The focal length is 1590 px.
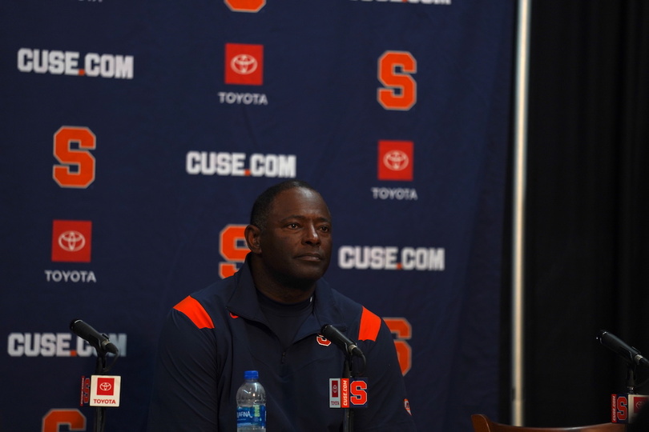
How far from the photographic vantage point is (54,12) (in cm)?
698

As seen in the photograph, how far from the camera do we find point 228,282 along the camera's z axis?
5902 mm

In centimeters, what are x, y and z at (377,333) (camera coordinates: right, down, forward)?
(20, 44, 591)

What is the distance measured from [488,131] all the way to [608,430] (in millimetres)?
1942

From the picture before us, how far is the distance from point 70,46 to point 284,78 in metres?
0.97

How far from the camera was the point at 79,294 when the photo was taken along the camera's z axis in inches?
270

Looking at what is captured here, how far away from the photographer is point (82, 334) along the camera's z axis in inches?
216

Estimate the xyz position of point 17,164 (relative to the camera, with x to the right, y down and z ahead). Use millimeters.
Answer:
(-1322, -222, 6848)

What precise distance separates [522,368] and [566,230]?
0.71m

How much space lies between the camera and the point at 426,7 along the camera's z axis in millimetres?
7508

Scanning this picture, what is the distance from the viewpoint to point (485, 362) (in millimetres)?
7355

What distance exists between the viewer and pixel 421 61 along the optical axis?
24.5ft

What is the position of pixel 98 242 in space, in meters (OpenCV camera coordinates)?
(-0.98, 0.12, 6.90)

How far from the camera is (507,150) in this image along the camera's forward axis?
25.0ft

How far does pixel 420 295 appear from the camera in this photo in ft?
24.0

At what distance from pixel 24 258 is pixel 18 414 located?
0.66 meters

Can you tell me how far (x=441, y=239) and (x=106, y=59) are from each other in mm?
1733

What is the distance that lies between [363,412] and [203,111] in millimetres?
2007
